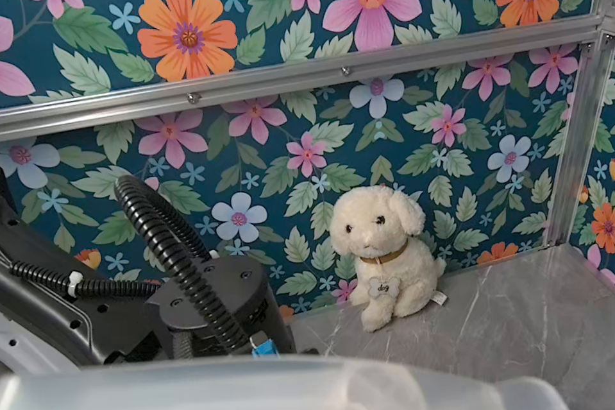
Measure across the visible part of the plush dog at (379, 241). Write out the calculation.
Actual size ≈ 22.3 cm
Edge pixels: (357, 188), (411, 314)
Size in the image = √((411 − 357)² + (314 − 188)²) = 137 px
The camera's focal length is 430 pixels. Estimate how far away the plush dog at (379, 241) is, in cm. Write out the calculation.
Distance from the camera = focal length × actual size ÷ size in the image = 430 × 22.3 ÷ 137 = 70.0 cm
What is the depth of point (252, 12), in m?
0.56
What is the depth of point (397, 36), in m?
0.62
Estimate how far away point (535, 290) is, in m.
0.80
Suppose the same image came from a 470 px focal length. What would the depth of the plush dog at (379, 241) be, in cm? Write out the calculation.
Distance from the camera = focal length × actual size ÷ size in the image = 470 × 22.3 ÷ 137 = 76.5 cm
